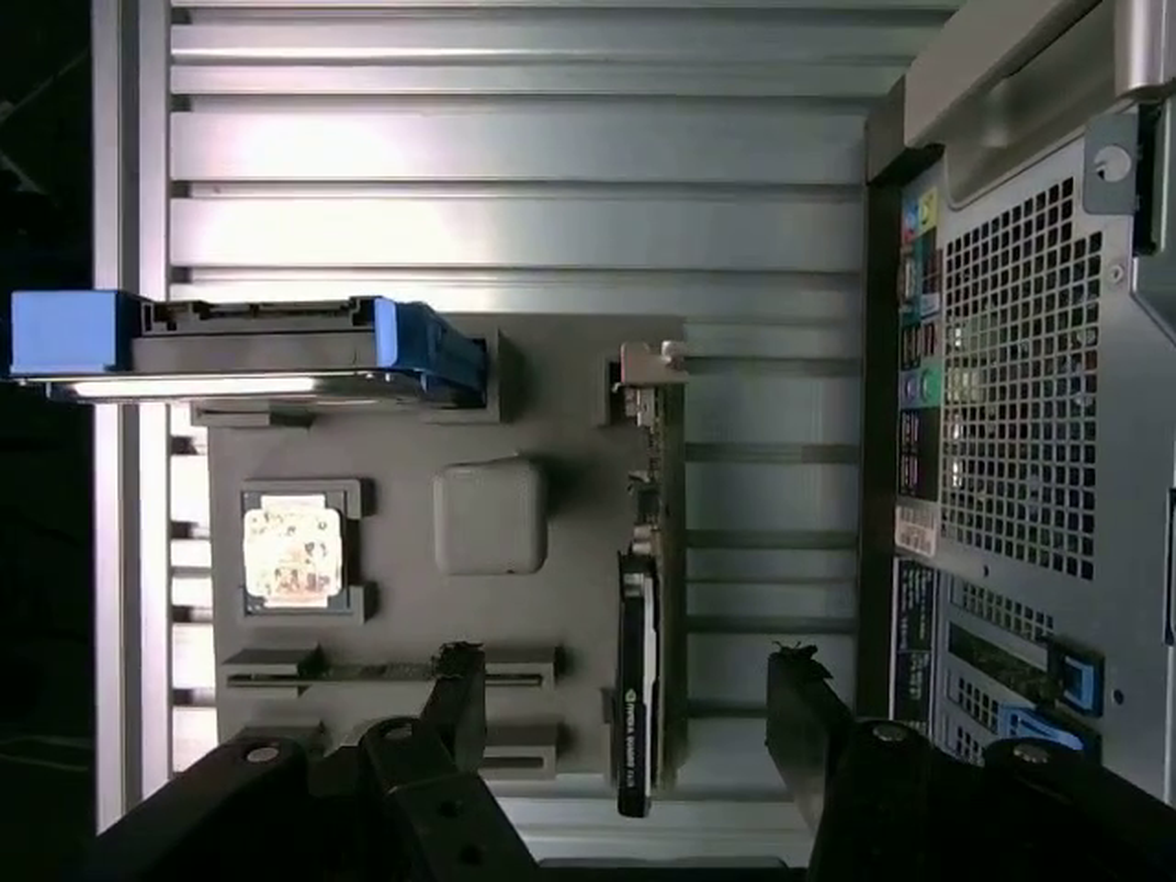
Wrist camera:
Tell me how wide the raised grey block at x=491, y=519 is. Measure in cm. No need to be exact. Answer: 3 cm.
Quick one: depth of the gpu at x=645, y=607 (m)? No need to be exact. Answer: 0.25 m.
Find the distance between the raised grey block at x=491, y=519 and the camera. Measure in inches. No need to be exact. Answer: 7 in.
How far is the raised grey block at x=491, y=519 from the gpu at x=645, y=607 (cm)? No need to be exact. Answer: 9 cm.
